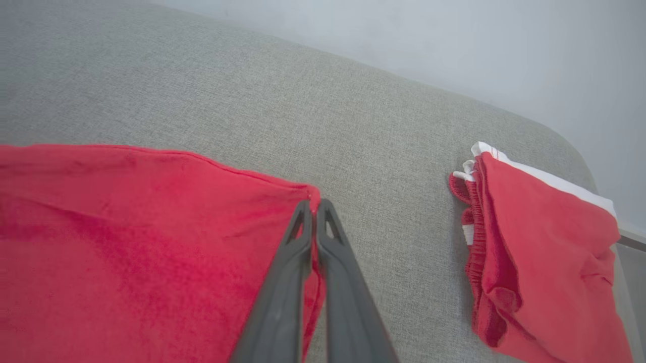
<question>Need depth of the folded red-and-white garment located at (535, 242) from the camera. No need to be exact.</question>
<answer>Roughly 16 cm from the viewpoint.</answer>
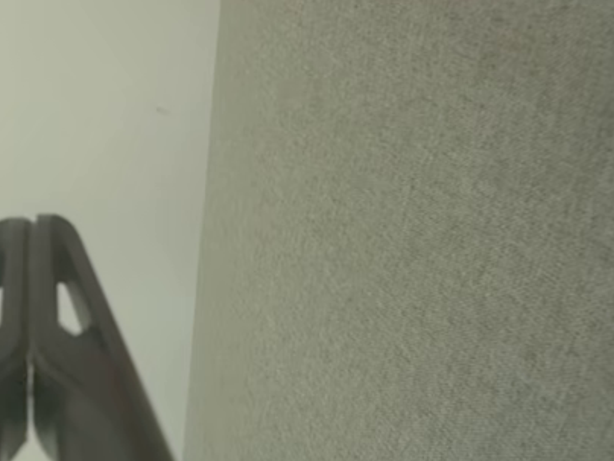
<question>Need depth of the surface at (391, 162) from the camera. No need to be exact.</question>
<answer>Roughly 29 cm from the viewpoint.</answer>
